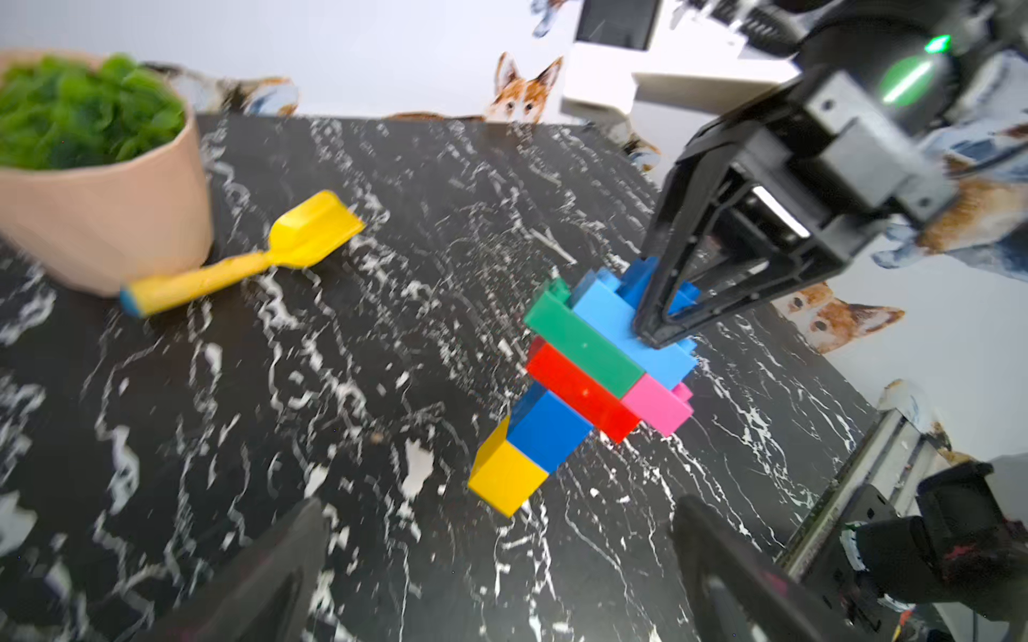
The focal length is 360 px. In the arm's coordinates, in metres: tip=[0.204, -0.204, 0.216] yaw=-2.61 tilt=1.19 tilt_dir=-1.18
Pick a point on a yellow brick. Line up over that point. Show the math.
Yellow brick: at (505, 478)
Where the gripper would land: (404, 590)
Offset right in the image ~ 0.040 m
Offset up in the image ~ 0.045 m
Image right, in the arm's axes = (cos(yaw), sin(yaw)) = (cos(-2.61), sin(-2.61)) = (-0.862, -0.507)
Image up, in the arm's axes = (-sin(yaw), cos(yaw)) = (0.507, -0.862)
Move = offset right * image right + offset up * image up = 0.040 * (-0.862, -0.507) + 0.045 * (0.507, -0.862) = (-0.012, -0.059) m
Target = tip + move = (0.204, -0.204) + (-0.012, -0.059) = (0.192, -0.263) m
Distance to move = sqrt((-0.012)**2 + (-0.059)**2) = 0.060 m
Lined up before the move (within 0.02 m)? 0.060 >= 0.02, so no
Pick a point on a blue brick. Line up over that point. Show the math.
Blue brick: at (548, 428)
Where the gripper would land: (404, 590)
Offset right in the image ~ 0.051 m
Offset up in the image ~ 0.059 m
Image right, in the arm's axes = (cos(yaw), sin(yaw)) = (cos(-2.61), sin(-2.61)) = (-0.862, -0.507)
Image up, in the arm's axes = (-sin(yaw), cos(yaw)) = (0.507, -0.862)
Move = offset right * image right + offset up * image up = 0.051 * (-0.862, -0.507) + 0.059 * (0.507, -0.862) = (-0.014, -0.077) m
Target = tip + move = (0.204, -0.204) + (-0.014, -0.077) = (0.190, -0.281) m
Distance to move = sqrt((-0.014)**2 + (-0.077)**2) = 0.078 m
Lined up before the move (within 0.02 m)? 0.078 >= 0.02, so no
